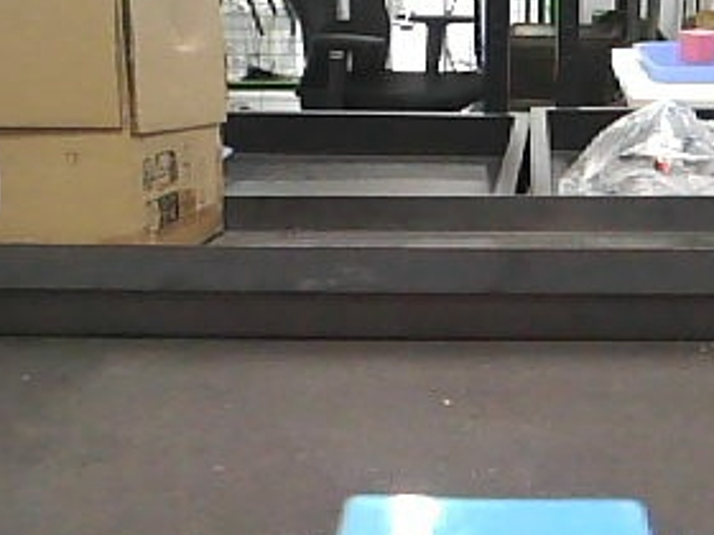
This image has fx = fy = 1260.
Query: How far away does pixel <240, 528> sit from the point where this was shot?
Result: 0.704 m
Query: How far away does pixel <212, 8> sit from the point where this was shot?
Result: 1.135 m
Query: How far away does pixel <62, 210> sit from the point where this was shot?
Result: 0.984 m
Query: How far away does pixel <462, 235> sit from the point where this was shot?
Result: 1.147 m
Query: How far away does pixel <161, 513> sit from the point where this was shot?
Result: 0.726 m
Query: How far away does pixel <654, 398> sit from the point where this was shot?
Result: 0.829 m
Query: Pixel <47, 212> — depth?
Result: 0.986 m
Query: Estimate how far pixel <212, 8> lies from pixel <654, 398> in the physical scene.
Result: 0.546 m
